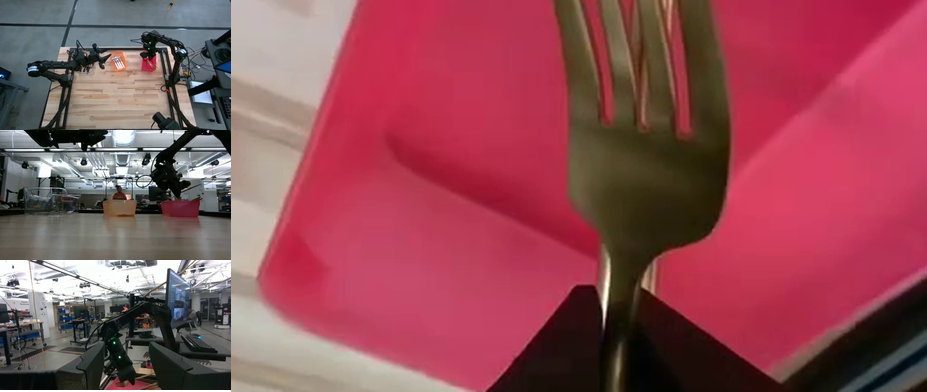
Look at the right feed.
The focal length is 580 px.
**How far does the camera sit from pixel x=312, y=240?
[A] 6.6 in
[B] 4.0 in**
[A]

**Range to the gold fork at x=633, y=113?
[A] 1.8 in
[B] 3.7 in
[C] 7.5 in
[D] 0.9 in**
[B]

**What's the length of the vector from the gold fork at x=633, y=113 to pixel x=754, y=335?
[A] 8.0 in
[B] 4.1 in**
[B]

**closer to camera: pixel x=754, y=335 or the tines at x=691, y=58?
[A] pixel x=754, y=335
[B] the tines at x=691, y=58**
[B]

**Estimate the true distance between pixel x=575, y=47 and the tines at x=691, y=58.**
0.7 in

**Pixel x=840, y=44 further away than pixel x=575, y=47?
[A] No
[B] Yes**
[B]

